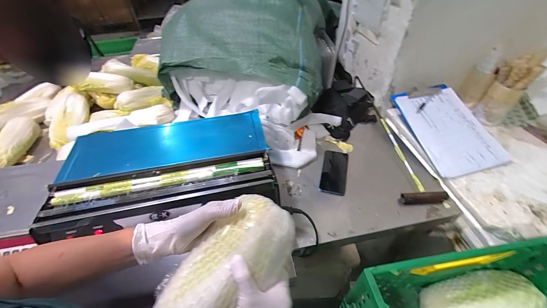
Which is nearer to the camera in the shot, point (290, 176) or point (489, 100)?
point (290, 176)

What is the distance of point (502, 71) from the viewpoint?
2.498ft

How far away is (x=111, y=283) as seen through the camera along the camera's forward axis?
420 mm

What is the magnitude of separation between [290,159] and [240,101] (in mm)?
259

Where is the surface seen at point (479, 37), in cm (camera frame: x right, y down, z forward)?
(65.9, -37.1, 76.6)

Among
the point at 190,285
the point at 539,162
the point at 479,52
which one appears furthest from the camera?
the point at 479,52

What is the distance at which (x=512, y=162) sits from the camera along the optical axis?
70.8 centimetres

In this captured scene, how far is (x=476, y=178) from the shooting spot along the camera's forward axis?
2.219ft

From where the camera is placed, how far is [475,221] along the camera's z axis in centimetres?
62.6

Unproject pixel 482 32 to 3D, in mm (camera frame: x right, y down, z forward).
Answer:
(657, -383, 754)

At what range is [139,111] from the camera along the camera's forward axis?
850 mm

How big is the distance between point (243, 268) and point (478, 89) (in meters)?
0.985

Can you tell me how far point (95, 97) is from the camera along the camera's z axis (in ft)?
3.060

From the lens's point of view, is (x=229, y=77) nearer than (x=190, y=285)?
No

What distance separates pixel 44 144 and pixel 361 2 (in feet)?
4.197

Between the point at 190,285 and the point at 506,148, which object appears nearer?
the point at 190,285

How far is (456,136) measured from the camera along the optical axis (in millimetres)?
746

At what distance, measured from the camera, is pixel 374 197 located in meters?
0.653

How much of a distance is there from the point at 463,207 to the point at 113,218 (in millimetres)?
853

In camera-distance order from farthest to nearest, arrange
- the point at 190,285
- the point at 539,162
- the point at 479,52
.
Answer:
the point at 479,52 → the point at 539,162 → the point at 190,285

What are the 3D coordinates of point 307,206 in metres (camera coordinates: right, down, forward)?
(0.092, 0.142, 0.654)

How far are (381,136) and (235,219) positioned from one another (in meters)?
0.676

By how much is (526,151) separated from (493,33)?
384 mm
